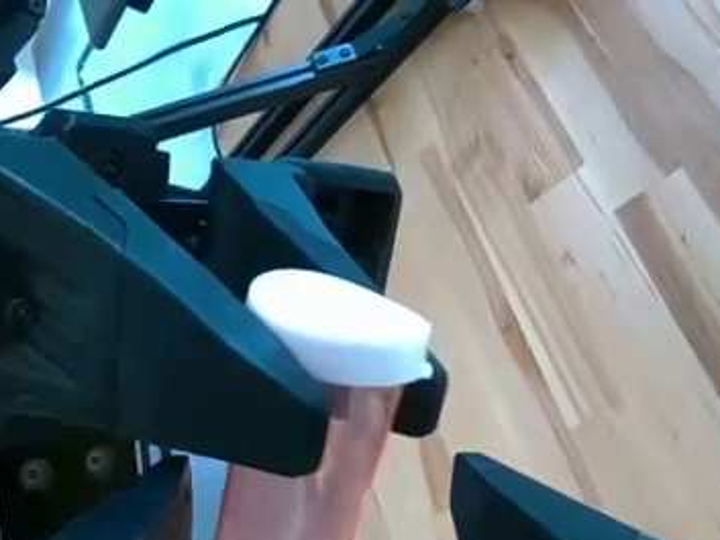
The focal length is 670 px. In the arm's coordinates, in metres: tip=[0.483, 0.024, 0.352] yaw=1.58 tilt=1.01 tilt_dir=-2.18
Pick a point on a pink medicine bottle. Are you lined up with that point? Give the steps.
Pink medicine bottle: at (290, 536)
Spot straight below the gripper: (334, 481)
Error right in the image ≈ -0.001 m
Error up in the image ≈ -0.009 m
Image right, in the arm's axes = (cos(yaw), sin(yaw)) = (cos(1.58), sin(1.58)) = (-0.009, 1.000)
Image up, in the arm's axes = (-sin(yaw), cos(yaw)) = (-1.000, -0.009)
Move = error right × image right + error up × image up = -0.001 × (-0.009, 1.000) + (-0.009) × (-1.000, -0.009) = (0.009, -0.001) m
Target = tip + move = (0.483, 0.024) + (0.009, -0.001) = (0.492, 0.023) m
Length of the move = √(0.009² + (-0.001)²) = 0.009 m
Lined up (within 0.02 m)? 0.009 < 0.02, so yes
